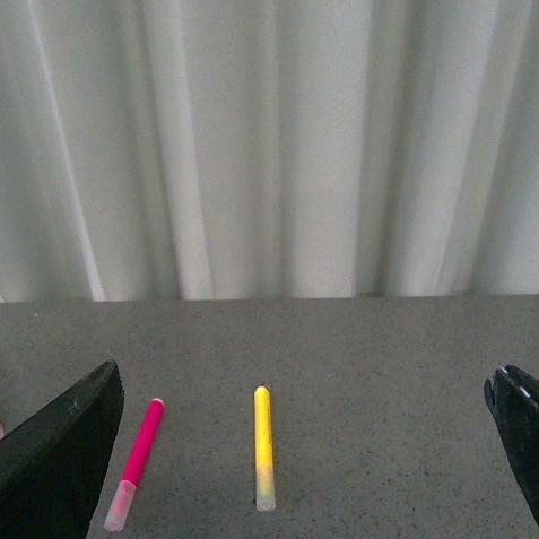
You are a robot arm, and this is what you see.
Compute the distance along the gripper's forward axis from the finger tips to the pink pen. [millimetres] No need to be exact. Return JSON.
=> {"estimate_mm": 130}
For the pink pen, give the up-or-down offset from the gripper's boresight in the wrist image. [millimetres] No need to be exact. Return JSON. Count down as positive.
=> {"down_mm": 270}
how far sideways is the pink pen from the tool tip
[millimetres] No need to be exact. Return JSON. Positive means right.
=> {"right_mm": -123}
